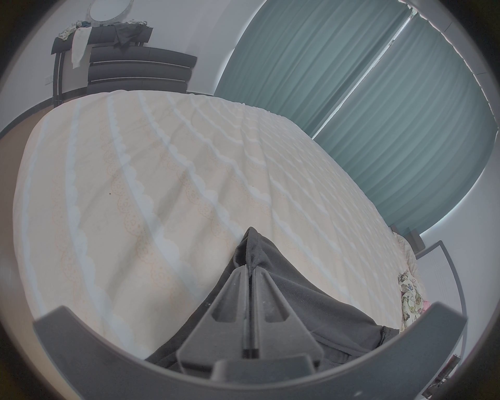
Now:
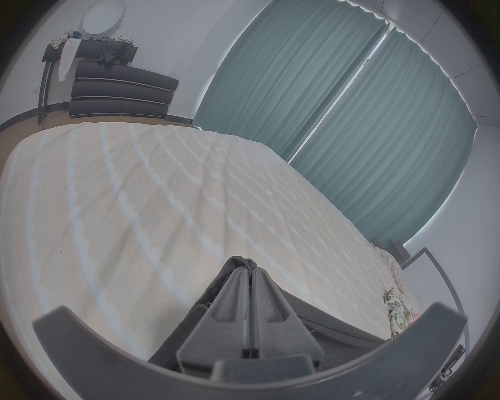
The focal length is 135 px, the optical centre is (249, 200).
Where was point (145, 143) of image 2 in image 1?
[183, 108]
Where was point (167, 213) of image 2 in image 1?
[217, 164]
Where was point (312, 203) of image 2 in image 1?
[337, 178]
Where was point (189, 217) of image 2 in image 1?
[236, 169]
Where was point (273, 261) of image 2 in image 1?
[309, 217]
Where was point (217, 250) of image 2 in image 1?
[264, 198]
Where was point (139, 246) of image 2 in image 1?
[196, 188]
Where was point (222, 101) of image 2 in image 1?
[243, 76]
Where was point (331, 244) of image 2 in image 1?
[355, 216]
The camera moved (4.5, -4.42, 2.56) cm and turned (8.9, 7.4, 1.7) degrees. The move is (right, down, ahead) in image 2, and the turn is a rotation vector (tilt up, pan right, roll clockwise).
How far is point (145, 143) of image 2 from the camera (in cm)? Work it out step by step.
Same point in image 1: (183, 108)
Lens distortion: too large to triangulate
Depth by eye ≈ 27.0 cm
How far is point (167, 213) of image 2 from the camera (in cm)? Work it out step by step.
Same point in image 1: (217, 164)
Lens distortion: too large to triangulate
Depth by eye ≈ 19.1 cm
